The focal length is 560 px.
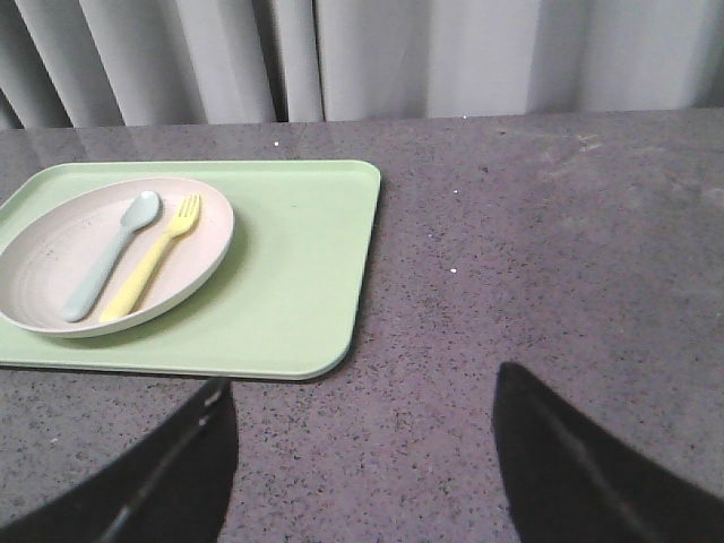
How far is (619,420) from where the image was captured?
0.330 metres

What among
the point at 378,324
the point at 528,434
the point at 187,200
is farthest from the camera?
the point at 187,200

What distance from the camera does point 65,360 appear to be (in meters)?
0.404

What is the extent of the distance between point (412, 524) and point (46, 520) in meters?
0.263

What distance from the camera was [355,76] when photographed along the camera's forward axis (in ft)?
2.051

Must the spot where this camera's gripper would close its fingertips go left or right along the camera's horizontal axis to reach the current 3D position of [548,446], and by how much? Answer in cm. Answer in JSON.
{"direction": "right", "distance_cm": 2.6}

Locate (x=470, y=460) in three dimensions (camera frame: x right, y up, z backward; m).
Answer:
(0.064, -0.116, -0.321)

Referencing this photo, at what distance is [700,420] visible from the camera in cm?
32.5

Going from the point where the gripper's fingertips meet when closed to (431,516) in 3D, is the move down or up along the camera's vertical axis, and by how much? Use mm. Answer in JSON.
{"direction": "down", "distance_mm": 105}

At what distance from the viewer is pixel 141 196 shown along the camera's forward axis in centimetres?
54.1

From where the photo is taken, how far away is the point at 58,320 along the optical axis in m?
0.440

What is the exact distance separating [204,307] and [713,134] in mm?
513

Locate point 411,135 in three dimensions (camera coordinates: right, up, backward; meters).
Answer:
(0.058, 0.137, -0.619)

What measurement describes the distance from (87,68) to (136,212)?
0.269 m

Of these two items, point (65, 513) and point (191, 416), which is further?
point (191, 416)

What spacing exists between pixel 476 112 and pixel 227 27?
29.0 centimetres

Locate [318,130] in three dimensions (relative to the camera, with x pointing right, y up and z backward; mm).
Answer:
(-47, 148, -648)

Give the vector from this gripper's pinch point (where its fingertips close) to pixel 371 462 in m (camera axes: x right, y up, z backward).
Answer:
(0.005, -0.087, -0.210)

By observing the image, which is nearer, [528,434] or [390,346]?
[528,434]

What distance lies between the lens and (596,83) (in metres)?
0.607

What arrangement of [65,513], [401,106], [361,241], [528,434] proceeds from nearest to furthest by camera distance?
[65,513]
[528,434]
[361,241]
[401,106]

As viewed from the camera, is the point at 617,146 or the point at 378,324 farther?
the point at 617,146

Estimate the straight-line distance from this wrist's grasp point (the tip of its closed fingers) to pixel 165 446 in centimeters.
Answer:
4.5

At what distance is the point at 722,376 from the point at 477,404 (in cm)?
15.1

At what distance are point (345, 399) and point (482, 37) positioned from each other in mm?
415

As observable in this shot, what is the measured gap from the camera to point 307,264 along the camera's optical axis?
46.4 cm

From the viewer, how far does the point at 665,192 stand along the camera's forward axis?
1.614 ft
